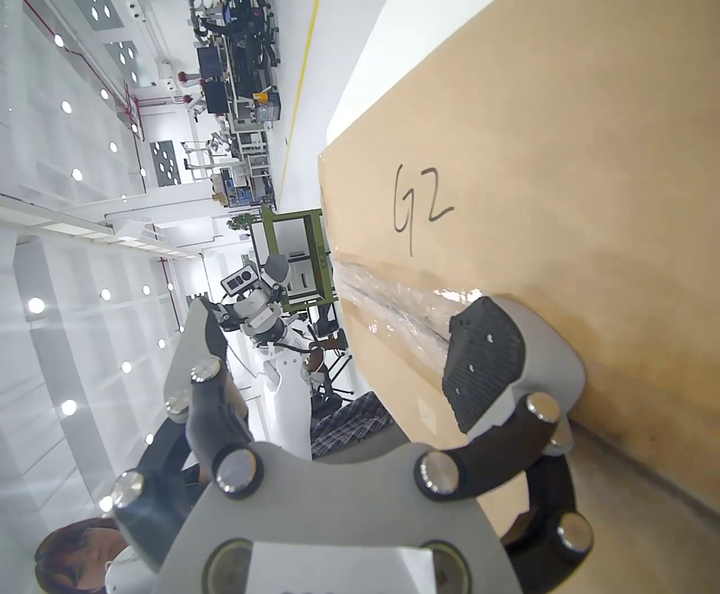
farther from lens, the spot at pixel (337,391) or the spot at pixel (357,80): spot at pixel (337,391)
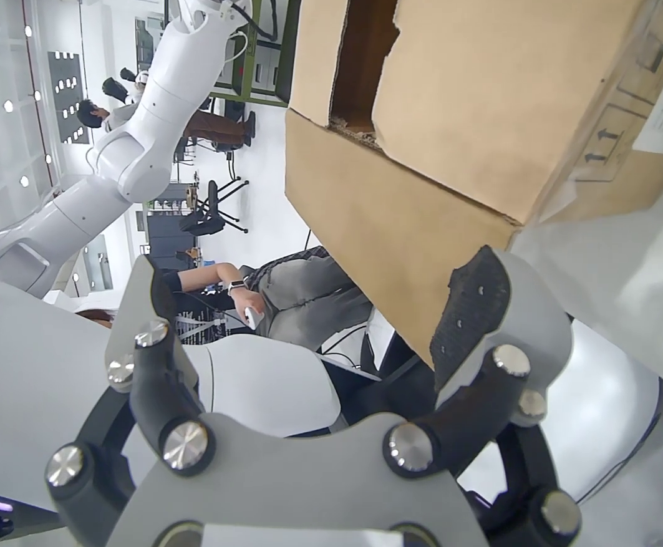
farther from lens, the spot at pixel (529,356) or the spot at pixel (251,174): spot at pixel (251,174)
